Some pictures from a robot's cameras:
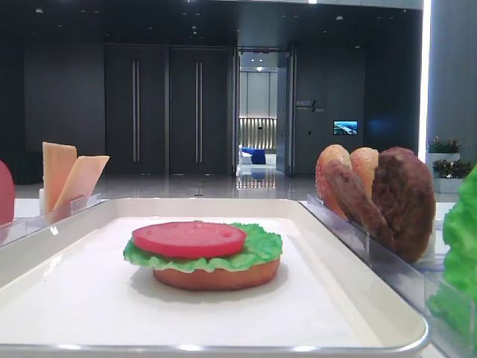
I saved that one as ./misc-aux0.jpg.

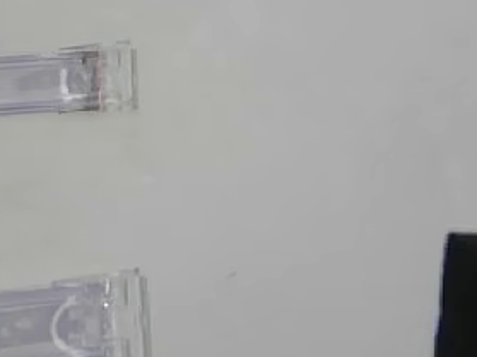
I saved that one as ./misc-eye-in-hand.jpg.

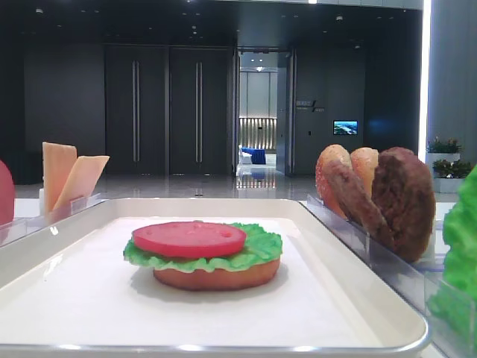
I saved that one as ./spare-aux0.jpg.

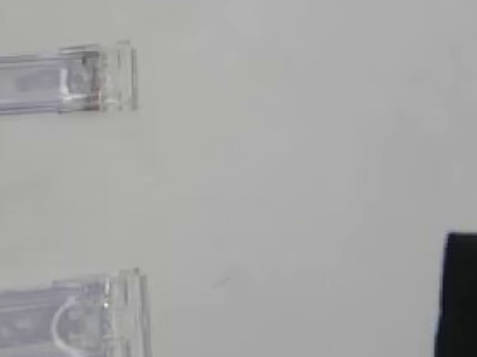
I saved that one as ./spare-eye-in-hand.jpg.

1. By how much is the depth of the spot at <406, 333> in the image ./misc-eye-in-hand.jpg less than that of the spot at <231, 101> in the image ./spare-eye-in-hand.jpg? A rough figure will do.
6 cm
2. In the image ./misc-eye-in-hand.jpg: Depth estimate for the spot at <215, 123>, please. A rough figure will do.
~39 cm
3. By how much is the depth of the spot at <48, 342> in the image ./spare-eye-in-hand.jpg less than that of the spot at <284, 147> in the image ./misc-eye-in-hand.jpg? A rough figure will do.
6 cm
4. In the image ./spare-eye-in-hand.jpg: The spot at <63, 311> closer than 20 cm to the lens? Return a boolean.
false
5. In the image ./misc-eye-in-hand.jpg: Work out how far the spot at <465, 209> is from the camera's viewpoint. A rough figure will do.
~37 cm
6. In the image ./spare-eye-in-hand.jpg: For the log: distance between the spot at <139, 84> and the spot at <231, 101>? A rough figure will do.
~5 cm
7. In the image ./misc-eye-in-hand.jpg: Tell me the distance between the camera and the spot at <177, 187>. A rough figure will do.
~37 cm
